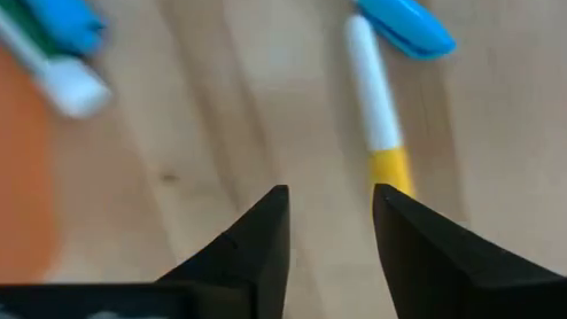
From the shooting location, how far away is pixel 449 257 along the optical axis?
0.064m

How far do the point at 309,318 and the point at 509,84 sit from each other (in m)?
0.133

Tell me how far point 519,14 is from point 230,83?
0.112 m

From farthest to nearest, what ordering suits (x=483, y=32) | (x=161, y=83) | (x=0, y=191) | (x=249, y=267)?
(x=0, y=191) > (x=161, y=83) > (x=483, y=32) > (x=249, y=267)

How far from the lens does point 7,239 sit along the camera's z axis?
18.4 cm

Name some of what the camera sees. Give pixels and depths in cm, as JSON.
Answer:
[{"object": "blue-capped marker", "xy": [380, 0], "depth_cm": 12.7}, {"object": "white-and-yellow marker", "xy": [375, 109], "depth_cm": 14.3}]

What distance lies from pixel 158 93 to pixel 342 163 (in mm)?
81

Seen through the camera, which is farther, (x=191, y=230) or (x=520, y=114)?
(x=191, y=230)

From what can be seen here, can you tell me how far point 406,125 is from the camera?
14.6 cm

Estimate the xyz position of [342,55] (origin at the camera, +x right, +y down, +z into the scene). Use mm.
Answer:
(23, -40, 142)

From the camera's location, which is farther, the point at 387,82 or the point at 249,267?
the point at 387,82

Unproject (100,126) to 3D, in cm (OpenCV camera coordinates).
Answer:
(-7.8, -1.4, 16.3)

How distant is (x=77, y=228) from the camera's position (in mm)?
179

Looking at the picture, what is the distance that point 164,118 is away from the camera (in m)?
0.158

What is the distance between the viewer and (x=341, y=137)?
151 mm

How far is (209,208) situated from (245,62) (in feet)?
0.215

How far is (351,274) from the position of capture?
168mm

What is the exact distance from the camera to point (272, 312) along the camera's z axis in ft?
0.258
